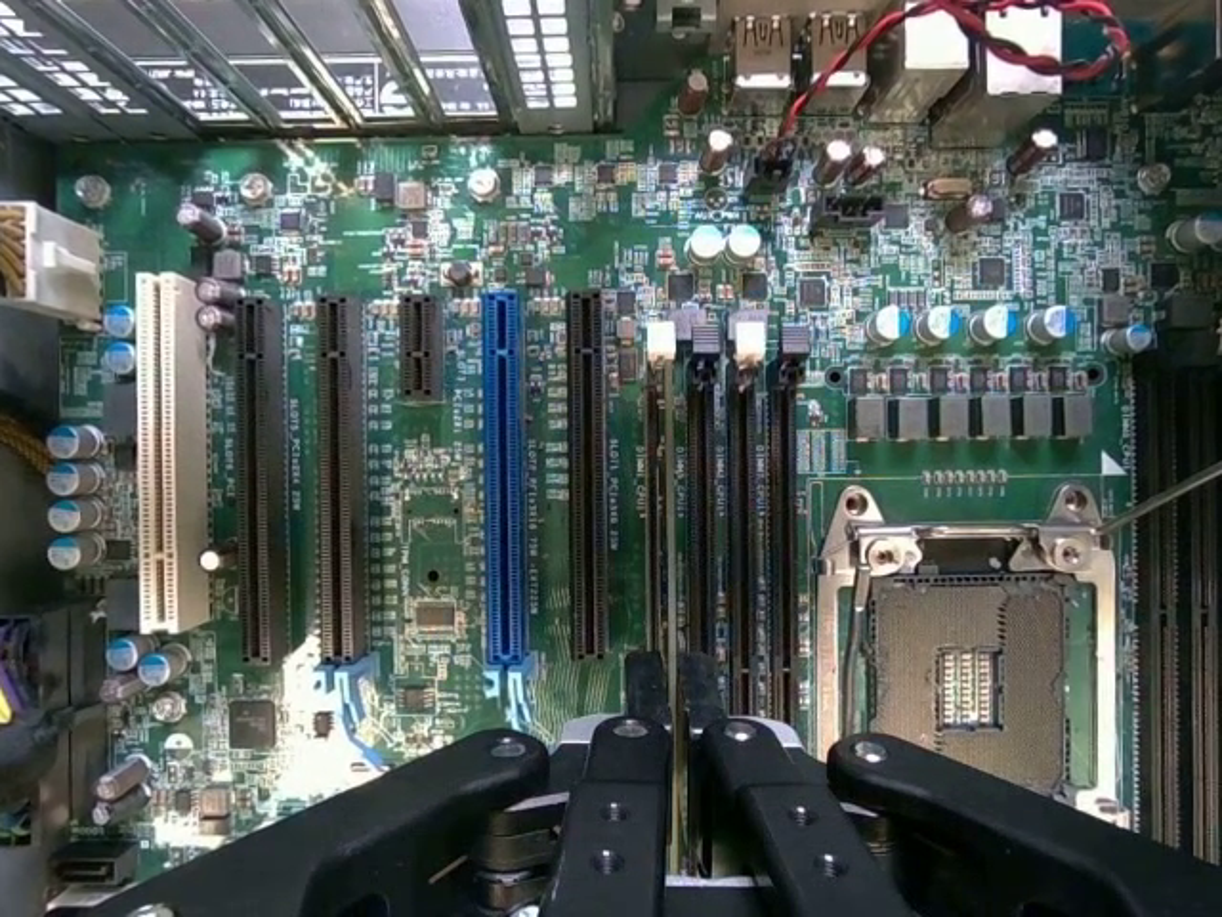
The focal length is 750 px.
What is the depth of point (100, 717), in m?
0.187
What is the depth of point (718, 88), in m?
0.189
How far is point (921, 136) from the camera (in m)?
0.191
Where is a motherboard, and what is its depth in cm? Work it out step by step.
Pixel: (472, 421)
Edge pixels: (62, 487), (1132, 436)
Size in pixels = sqrt((1132 - 62)**2 + (487 - 436)**2) = 1071 px
Physical size ~ 27.0 cm
Distance from the camera = focal length * physical size / size in pixels = 750 * 27.0 / 1071 = 18.9 cm
